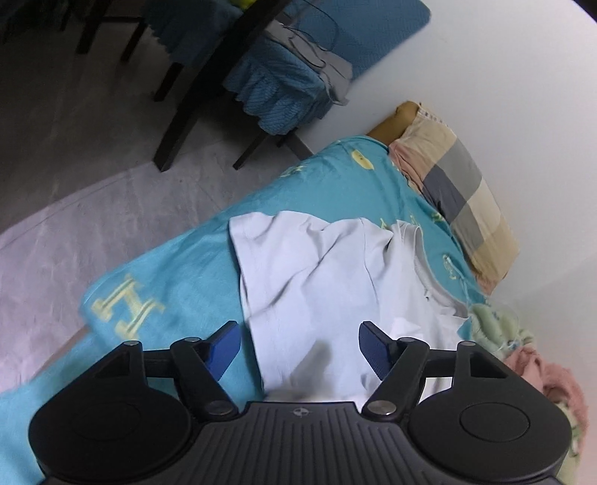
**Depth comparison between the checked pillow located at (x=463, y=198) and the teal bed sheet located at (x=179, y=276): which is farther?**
checked pillow

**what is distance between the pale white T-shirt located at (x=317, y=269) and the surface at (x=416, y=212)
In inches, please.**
20.9

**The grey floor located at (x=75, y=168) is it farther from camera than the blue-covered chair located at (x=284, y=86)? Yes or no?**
no

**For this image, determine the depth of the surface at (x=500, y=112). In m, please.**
0.791

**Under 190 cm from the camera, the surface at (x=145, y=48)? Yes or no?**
yes

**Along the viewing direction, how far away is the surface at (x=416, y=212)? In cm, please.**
69.4

